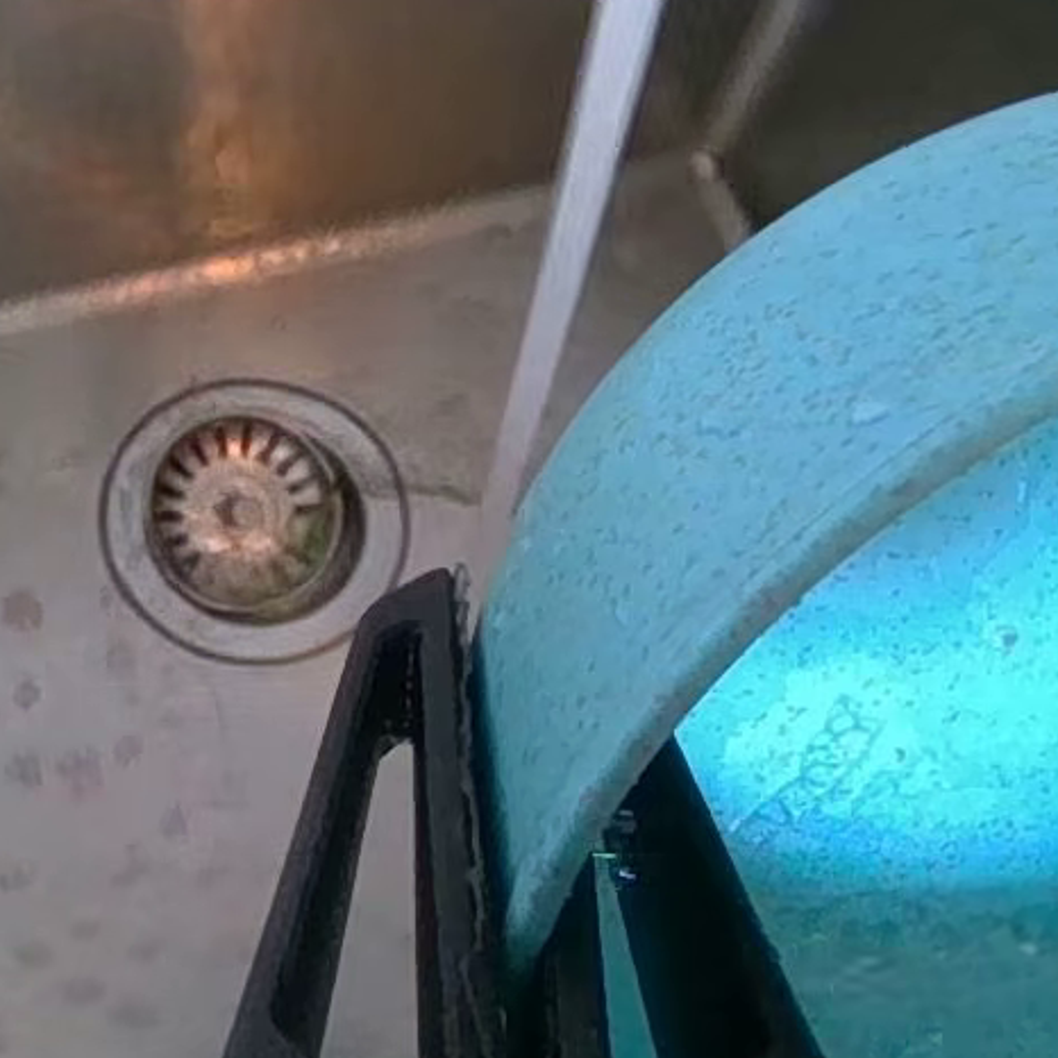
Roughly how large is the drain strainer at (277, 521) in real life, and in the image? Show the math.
Physical size ≈ 12.1 cm
Edges: (103, 521), (405, 521)
Size in pixels = 405 − 103 = 302 px
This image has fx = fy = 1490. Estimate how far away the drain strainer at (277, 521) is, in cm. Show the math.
Distance = focal length × physical size / size in pixels = 1490 × 12.1 / 302 = 59.7 cm
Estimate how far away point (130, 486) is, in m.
0.592
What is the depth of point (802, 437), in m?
0.084
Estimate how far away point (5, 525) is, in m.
0.581
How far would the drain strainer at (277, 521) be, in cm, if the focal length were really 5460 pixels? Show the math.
Distance = focal length × physical size / size in pixels = 5460 × 12.1 / 302 = 218.8 cm
